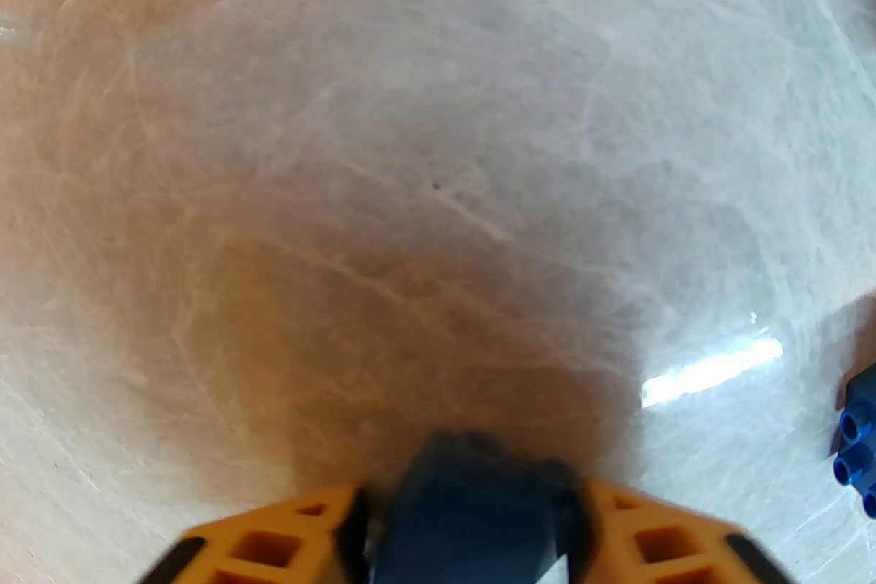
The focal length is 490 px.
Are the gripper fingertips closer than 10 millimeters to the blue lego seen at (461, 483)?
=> Nope.
